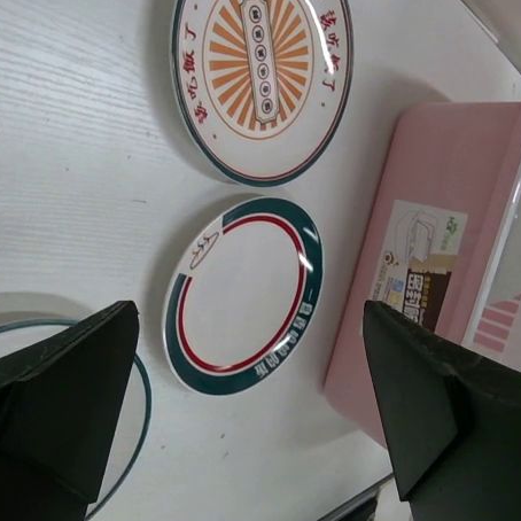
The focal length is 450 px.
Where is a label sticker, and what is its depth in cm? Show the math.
Position in the image: (420, 248)
Edges: (380, 254), (451, 273)
Apparent size = sqrt((451 - 380)^2 + (273 - 254)^2) = 73 px
True size ≈ 7.6 cm
Depth = focal length * true size / apparent size = 450 * 7.6 / 73 = 46.8 cm
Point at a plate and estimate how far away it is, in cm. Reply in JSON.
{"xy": [263, 47], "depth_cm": 32.5}
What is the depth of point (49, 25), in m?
0.23
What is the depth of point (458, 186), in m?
0.41
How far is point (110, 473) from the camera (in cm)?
34.5
